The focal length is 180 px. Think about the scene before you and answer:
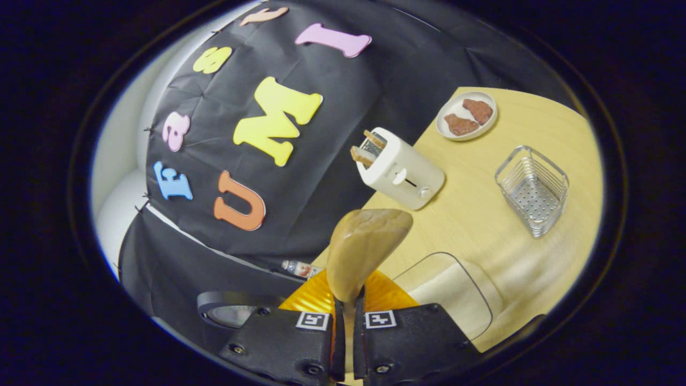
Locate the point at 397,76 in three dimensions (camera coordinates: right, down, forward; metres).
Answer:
(0.198, -0.503, 0.459)

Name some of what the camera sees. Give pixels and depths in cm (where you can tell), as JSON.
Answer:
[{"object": "white toaster", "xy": [401, 169], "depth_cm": 31.0}, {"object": "wire chopstick holder", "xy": [532, 191]}, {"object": "wooden spoon", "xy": [365, 245], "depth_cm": 7.6}, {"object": "small bottle", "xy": [300, 268], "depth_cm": 52.7}]

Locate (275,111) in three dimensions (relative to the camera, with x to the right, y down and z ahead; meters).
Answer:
(-0.270, -0.372, 0.549)

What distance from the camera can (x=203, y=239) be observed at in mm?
680

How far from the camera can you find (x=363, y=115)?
55.0 centimetres

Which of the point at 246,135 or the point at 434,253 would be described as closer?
the point at 434,253

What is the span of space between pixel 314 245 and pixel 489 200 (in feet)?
2.555

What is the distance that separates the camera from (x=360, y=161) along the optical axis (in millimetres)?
391

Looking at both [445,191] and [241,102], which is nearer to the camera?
[445,191]

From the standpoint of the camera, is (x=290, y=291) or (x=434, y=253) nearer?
(x=434, y=253)

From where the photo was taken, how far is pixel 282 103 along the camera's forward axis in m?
0.534

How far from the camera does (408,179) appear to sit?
1.048 feet

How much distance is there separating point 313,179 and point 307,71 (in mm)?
502

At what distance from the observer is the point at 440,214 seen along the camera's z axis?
0.324m

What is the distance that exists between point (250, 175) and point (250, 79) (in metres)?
0.489

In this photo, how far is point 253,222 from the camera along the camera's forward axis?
0.755m

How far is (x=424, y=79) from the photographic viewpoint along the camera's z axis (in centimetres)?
45.2

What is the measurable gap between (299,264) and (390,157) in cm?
48.4
